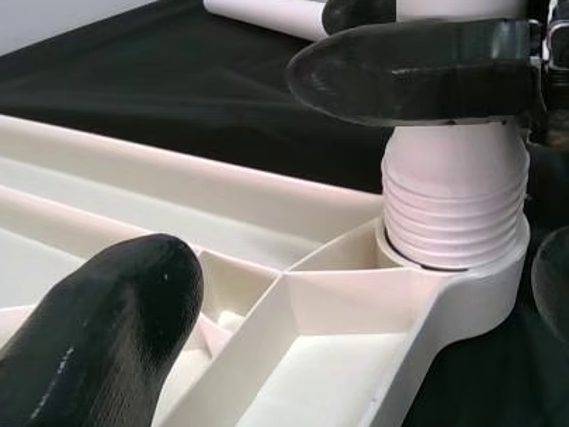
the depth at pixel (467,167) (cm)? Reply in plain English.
Maybe 16.4 centimetres.
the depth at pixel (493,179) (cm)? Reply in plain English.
Maybe 16.8 centimetres.
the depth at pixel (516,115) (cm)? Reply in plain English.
Maybe 13.7 centimetres.
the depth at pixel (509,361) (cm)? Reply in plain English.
Maybe 19.5 centimetres.
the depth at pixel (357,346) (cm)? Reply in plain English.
Maybe 19.7 centimetres.
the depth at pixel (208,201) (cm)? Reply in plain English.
Maybe 27.0 centimetres.
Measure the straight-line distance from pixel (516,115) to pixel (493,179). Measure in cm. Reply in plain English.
My estimate is 3.5 centimetres.
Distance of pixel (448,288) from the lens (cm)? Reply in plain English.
Looks like 18.2 centimetres.
